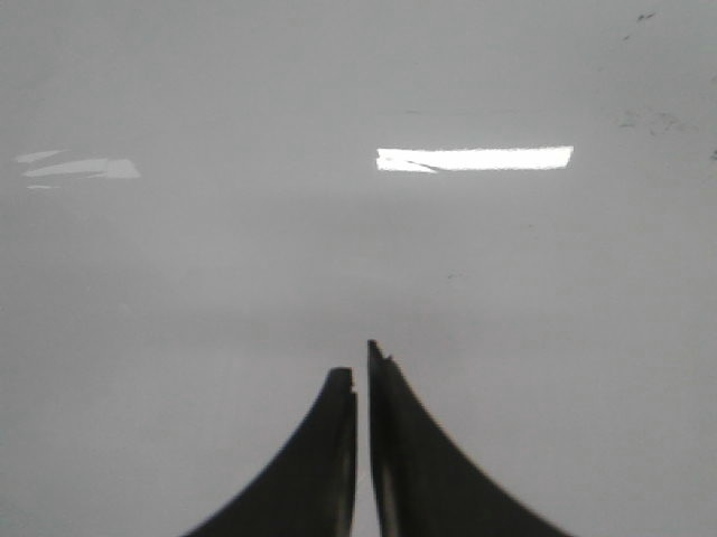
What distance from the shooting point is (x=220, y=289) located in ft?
1.171

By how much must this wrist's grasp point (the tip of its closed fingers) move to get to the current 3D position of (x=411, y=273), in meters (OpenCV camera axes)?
(0.032, -0.021, 0.222)

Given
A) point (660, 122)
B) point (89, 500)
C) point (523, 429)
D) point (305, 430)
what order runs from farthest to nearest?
point (89, 500) > point (523, 429) > point (660, 122) > point (305, 430)

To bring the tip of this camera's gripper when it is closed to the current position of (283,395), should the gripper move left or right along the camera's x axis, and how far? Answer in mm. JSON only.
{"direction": "left", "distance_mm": 49}

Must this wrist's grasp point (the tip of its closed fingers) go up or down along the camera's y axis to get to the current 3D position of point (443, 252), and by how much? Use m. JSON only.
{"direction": "up", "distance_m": 0.034}

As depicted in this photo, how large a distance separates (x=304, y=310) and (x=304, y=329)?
0.012m

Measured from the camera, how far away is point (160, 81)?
345 mm

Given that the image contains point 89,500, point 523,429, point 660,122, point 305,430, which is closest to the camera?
point 305,430

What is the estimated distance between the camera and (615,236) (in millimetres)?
321

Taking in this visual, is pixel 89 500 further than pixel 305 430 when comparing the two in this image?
Yes

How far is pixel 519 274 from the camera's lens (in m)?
0.330

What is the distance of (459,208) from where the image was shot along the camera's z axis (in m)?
0.329

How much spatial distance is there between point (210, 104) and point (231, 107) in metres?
0.014

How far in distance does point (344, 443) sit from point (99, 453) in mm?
367

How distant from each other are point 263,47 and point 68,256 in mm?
189

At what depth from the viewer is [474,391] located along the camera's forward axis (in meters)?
0.343

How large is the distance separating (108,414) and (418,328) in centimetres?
22.2

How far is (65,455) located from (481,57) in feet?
1.254

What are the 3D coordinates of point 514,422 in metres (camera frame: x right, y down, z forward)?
(0.099, 0.104, 0.344)

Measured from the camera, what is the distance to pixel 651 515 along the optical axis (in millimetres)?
347

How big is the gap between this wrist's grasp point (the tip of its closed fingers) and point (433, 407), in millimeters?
245

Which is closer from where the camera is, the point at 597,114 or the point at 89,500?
the point at 597,114

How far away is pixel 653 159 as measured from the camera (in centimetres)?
31.3

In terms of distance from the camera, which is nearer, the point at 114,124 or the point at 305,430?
the point at 305,430

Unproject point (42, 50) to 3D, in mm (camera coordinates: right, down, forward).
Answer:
(-199, -130, 354)

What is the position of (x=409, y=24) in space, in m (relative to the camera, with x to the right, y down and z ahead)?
(0.032, -0.134, 0.320)

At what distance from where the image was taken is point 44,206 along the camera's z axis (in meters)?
0.368
